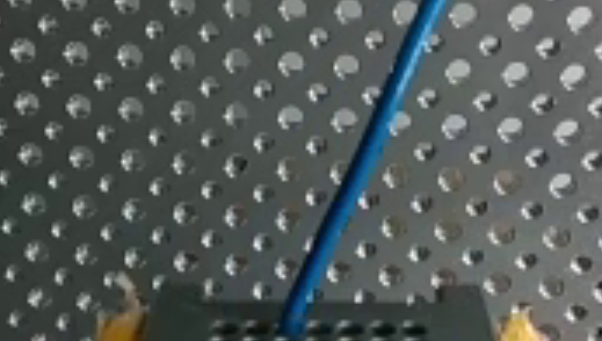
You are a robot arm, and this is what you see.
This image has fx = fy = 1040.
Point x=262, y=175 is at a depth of 39.3 cm.
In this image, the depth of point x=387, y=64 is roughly 37.5 cm.
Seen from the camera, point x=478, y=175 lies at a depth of 38.4 cm.
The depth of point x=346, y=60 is 37.6 cm.
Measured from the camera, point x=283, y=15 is 37.4 cm away.
